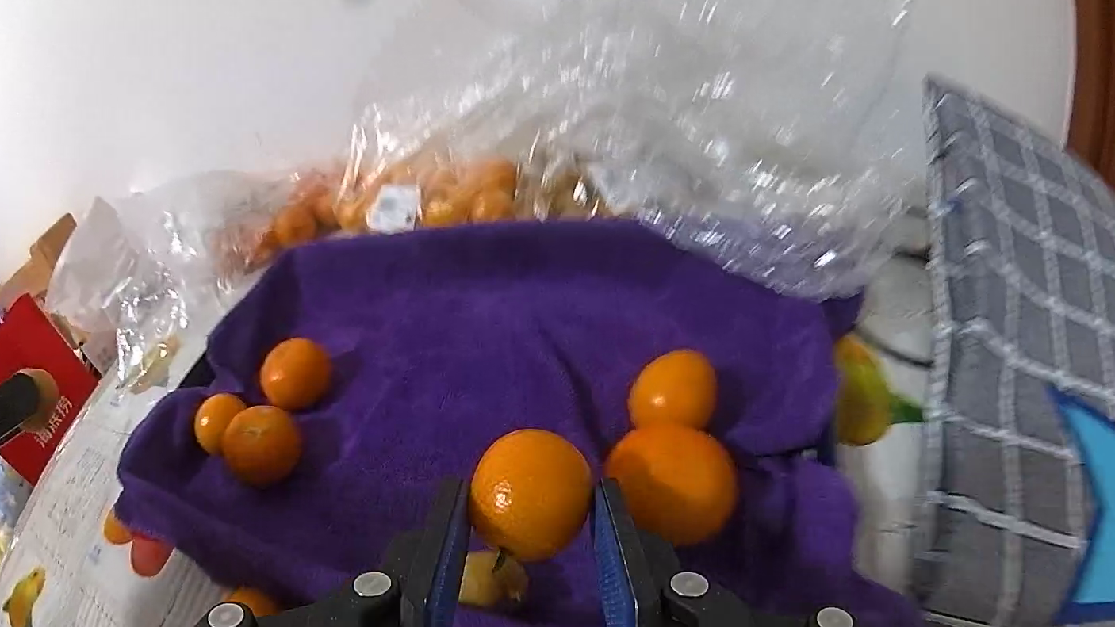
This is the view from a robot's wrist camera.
the larger orange at column 531, row 480 width estimate - 1 in
farther from camera (the larger orange at column 531, row 480 vs the purple towel at column 457, row 338) - The purple towel
true distance the larger orange at column 531, row 480 to the purple towel at column 457, row 338 - 6 in
